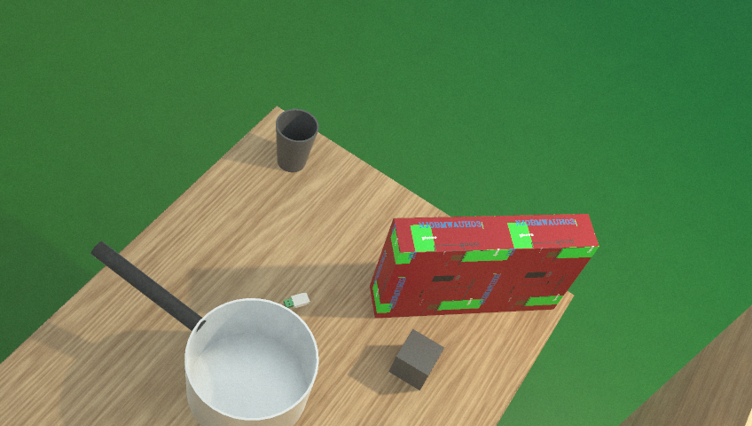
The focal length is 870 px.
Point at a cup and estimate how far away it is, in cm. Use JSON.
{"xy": [294, 130], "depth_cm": 139.4}
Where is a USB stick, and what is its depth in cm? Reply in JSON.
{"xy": [297, 301], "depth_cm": 126.5}
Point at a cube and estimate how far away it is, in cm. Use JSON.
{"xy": [416, 359], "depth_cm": 119.7}
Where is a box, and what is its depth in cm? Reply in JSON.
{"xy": [480, 264], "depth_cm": 118.9}
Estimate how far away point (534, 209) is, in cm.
224.3
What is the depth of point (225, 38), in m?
2.388
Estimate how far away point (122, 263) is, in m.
1.125
